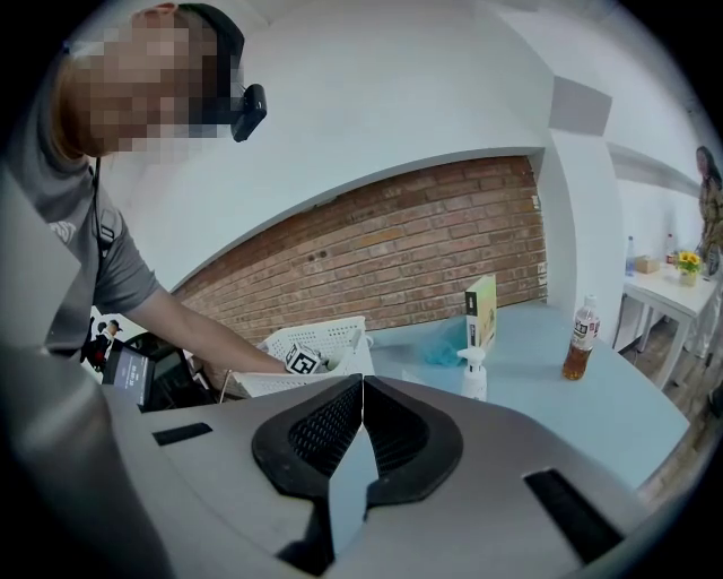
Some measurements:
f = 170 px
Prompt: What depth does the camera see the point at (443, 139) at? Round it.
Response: About 18in.

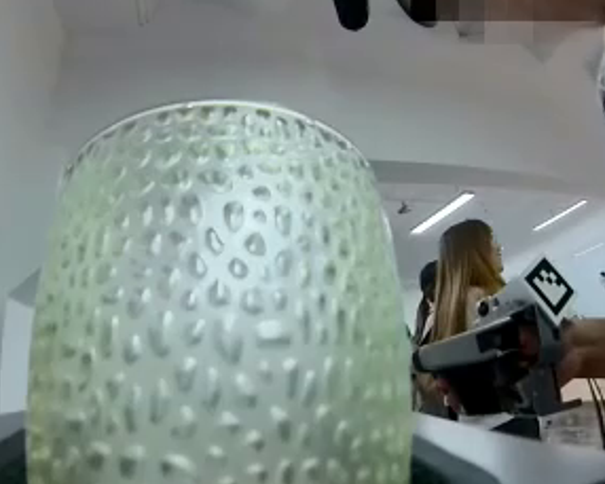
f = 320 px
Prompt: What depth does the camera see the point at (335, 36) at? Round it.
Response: About 77in.

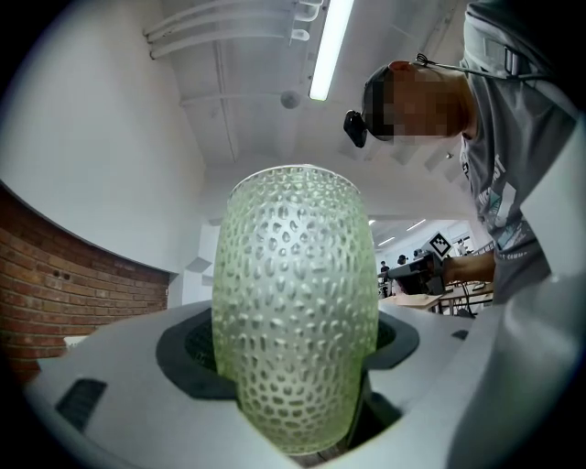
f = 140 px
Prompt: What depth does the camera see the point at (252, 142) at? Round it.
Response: About 75in.

